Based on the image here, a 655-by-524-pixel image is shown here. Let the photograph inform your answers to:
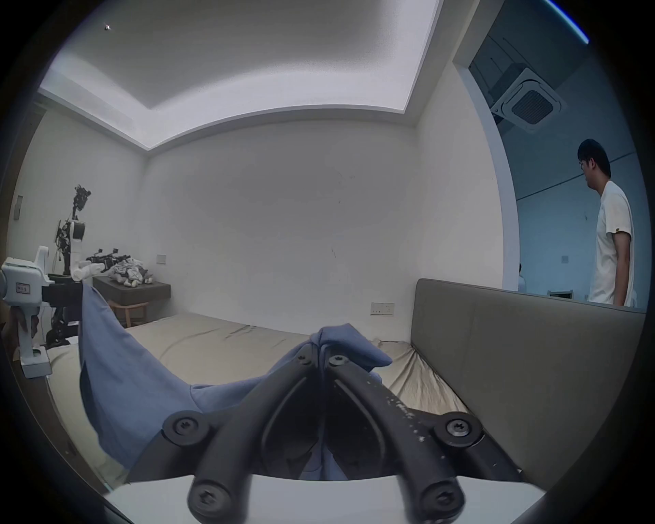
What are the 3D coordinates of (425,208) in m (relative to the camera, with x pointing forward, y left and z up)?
(1.319, -0.747, 0.410)

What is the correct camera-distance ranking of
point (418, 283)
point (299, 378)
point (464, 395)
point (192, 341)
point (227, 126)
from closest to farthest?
point (299, 378)
point (464, 395)
point (192, 341)
point (418, 283)
point (227, 126)

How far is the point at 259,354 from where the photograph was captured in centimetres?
100.5

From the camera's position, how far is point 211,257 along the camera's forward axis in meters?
1.487

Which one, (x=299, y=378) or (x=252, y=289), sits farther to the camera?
(x=252, y=289)

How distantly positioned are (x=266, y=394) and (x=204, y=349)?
1201 mm

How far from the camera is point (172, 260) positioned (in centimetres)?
152.8

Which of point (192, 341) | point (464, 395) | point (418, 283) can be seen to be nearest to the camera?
point (464, 395)

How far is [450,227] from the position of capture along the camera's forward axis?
3.191ft

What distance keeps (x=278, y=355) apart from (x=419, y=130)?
79.76 inches

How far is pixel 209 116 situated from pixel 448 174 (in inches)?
88.14

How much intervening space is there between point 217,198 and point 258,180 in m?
0.417

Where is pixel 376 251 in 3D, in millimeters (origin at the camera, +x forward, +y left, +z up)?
(1384, -358, 82)

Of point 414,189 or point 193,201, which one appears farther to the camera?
point 193,201

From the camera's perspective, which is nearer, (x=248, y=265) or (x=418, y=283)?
(x=418, y=283)

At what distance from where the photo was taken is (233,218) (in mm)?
1476

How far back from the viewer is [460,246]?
87.2cm

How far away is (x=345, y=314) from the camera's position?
4.580 feet

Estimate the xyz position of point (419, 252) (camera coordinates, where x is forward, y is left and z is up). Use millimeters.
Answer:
(1355, -690, 77)

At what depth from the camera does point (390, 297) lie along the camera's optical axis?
137.1 centimetres

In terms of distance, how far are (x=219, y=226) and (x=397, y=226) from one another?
1.458 meters

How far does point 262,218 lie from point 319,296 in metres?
0.752

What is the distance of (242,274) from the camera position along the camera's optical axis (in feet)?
4.791
